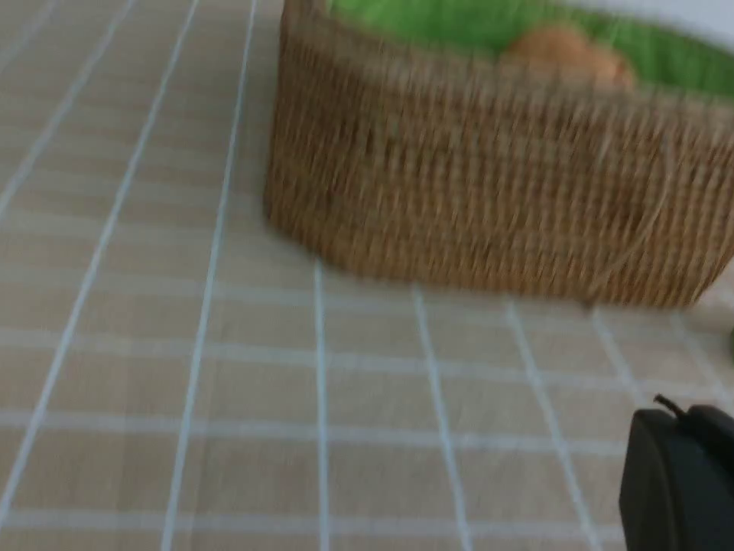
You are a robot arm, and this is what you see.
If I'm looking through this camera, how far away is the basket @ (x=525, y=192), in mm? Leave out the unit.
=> 304
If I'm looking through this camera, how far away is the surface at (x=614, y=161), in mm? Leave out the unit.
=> 296
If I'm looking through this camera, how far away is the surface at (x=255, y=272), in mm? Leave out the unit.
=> 296
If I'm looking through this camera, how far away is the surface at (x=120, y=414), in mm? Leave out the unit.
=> 228
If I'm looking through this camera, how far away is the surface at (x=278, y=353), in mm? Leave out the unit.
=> 263
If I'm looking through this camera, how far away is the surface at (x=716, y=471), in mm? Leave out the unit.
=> 92
